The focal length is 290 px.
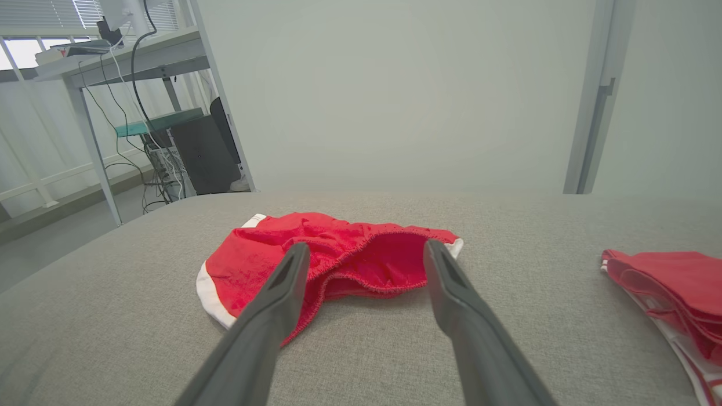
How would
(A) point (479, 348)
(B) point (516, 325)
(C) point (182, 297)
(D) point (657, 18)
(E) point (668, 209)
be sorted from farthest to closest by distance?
(D) point (657, 18), (E) point (668, 209), (C) point (182, 297), (B) point (516, 325), (A) point (479, 348)

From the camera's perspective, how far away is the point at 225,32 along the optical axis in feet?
2.799

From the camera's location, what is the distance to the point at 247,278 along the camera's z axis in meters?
0.287

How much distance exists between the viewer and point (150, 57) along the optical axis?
40.62 inches

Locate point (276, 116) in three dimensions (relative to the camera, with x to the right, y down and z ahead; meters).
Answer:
(-0.263, -0.269, 0.917)

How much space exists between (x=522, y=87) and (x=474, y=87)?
108 millimetres

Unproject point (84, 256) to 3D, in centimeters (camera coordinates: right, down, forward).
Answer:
(-46.8, 8.9, 46.5)

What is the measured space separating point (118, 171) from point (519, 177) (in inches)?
110.55

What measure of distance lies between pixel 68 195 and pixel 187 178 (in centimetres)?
104.4

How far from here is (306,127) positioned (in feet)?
2.946

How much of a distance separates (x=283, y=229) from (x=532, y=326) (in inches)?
10.03

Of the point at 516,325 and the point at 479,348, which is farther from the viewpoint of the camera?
the point at 516,325

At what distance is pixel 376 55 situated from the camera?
2.455 feet

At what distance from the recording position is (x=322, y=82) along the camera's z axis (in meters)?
0.822

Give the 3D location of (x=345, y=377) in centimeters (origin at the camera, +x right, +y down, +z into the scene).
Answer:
(-1.2, 13.5, 21.1)

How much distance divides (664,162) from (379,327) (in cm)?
81.7

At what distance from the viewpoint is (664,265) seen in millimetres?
223

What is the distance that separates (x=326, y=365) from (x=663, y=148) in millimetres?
862

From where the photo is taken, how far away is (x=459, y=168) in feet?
2.611

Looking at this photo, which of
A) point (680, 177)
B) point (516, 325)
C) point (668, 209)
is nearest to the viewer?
point (516, 325)

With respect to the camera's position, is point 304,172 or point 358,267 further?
point 304,172

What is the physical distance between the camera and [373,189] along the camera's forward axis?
0.905m

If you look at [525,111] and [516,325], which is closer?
[516,325]
